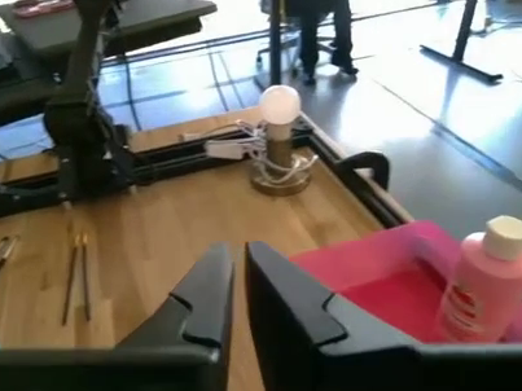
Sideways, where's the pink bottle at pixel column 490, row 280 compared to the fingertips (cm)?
20.3 centimetres to the right.
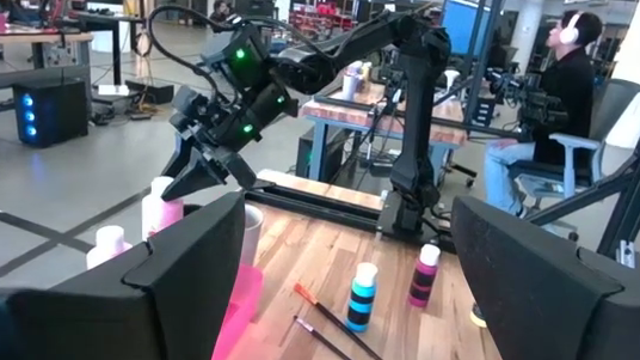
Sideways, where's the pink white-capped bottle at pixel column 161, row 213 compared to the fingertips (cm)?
20.4 centimetres to the left.
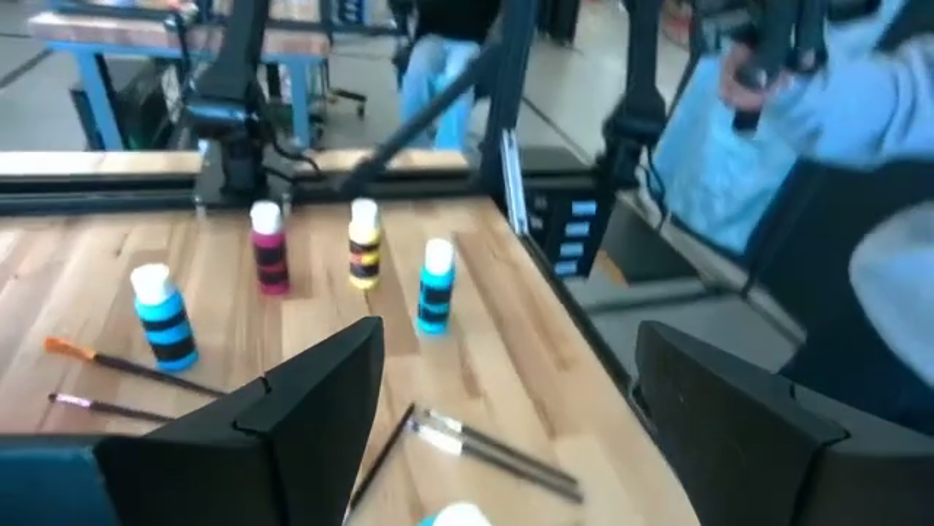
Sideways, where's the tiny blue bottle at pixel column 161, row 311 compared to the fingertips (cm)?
26.6 centimetres to the left.
